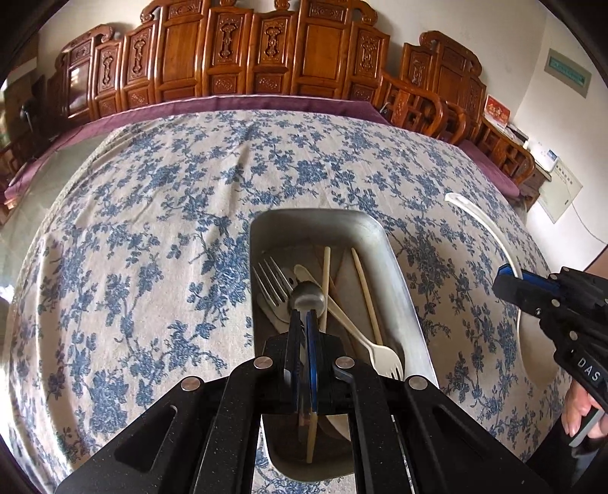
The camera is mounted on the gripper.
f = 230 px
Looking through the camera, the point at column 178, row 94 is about 0.828 m away.
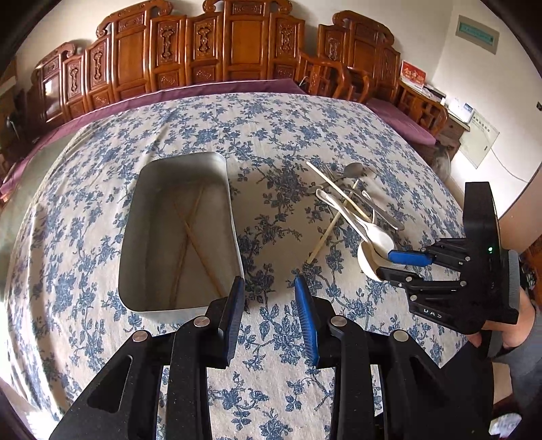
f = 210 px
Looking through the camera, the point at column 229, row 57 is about 0.879 m away.
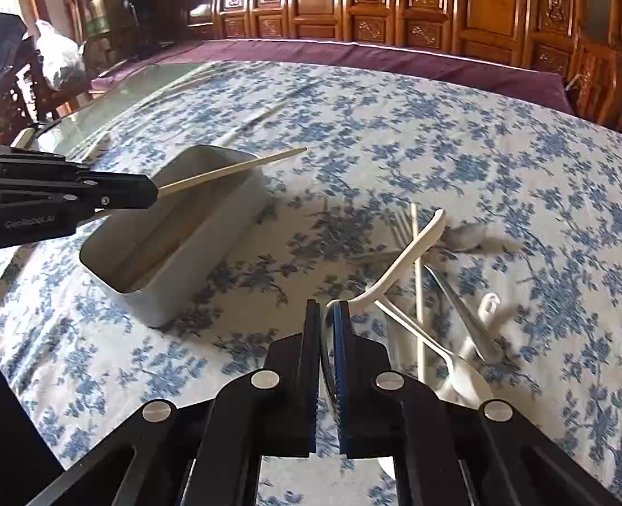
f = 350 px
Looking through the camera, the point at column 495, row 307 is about 0.269 m away.
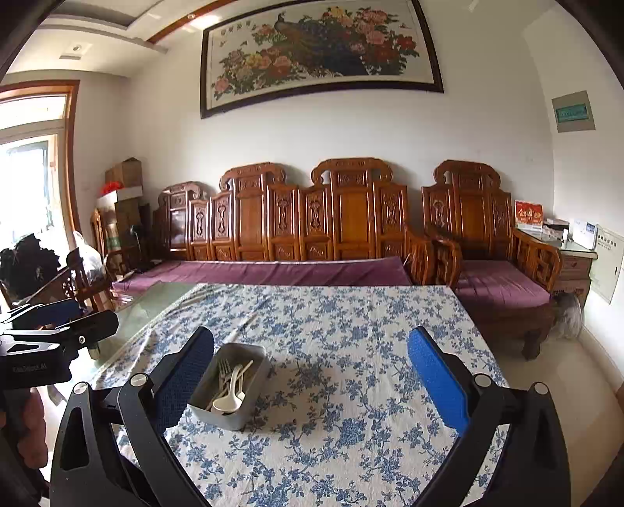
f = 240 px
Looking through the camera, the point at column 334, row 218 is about 1.506 m away.
